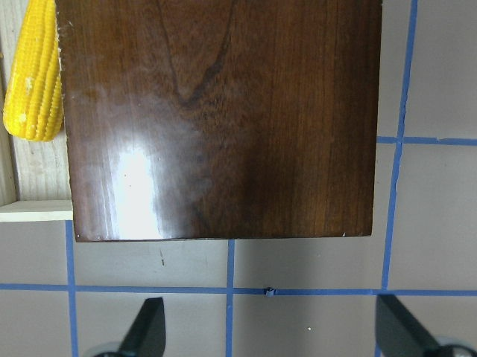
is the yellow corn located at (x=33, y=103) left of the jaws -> Yes.
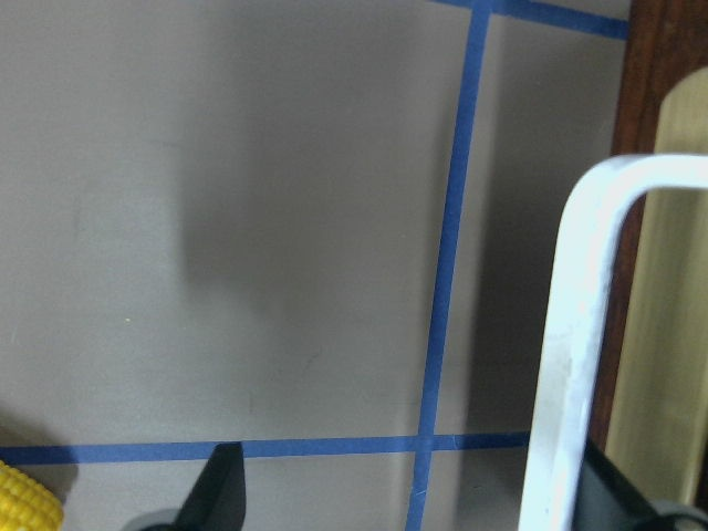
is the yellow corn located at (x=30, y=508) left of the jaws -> Yes.
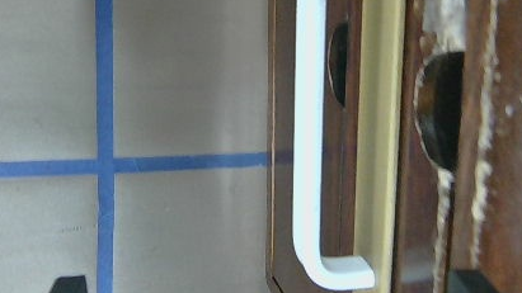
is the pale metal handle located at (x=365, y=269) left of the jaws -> No.
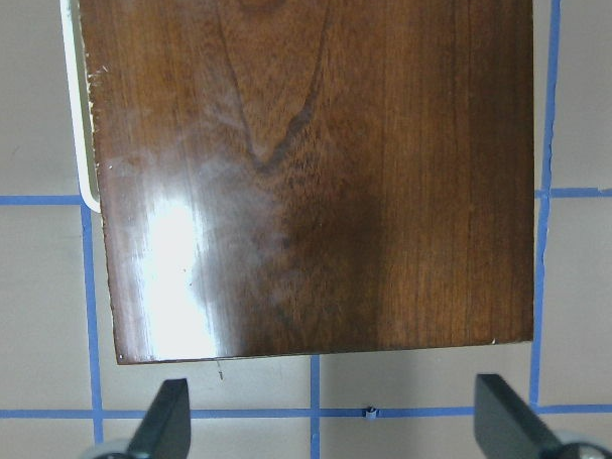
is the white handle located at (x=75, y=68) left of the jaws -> Yes.
